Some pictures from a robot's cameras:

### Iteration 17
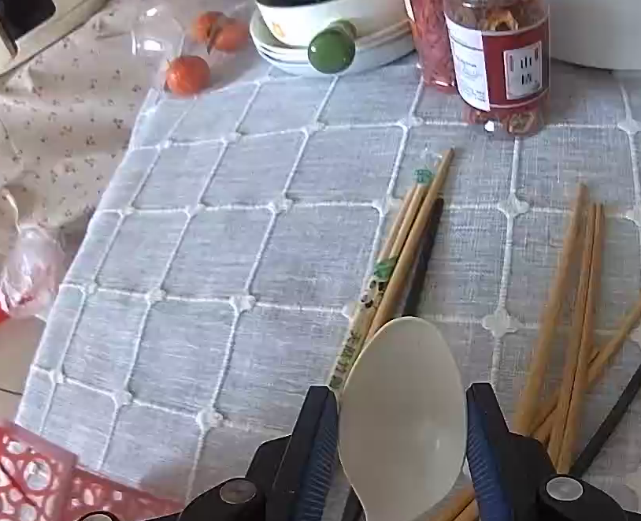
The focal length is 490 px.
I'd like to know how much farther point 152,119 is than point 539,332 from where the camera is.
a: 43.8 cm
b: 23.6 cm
b
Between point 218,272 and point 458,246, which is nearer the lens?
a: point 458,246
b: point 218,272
a

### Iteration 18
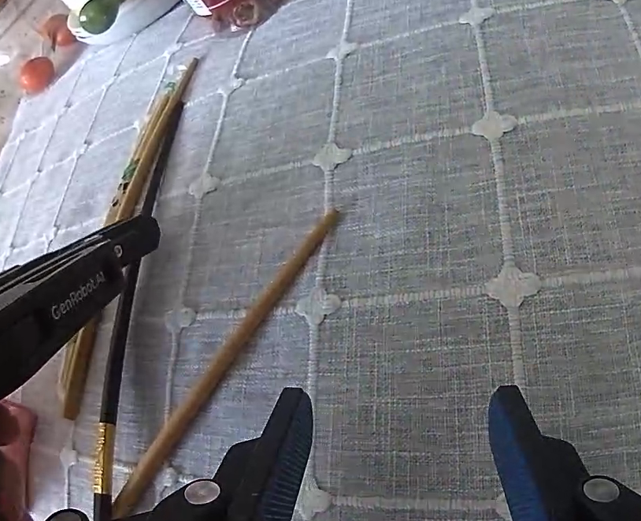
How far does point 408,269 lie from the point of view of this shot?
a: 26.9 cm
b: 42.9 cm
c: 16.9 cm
c
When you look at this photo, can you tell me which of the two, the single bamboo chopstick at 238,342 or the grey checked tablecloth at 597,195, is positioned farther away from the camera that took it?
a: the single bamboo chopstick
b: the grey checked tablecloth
a
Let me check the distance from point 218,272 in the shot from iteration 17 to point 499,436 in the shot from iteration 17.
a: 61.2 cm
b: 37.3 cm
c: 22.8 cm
c
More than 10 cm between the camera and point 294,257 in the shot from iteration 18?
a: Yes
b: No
a
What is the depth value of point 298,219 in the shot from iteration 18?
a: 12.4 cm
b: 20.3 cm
b
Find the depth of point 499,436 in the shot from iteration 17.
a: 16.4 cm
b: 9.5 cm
b
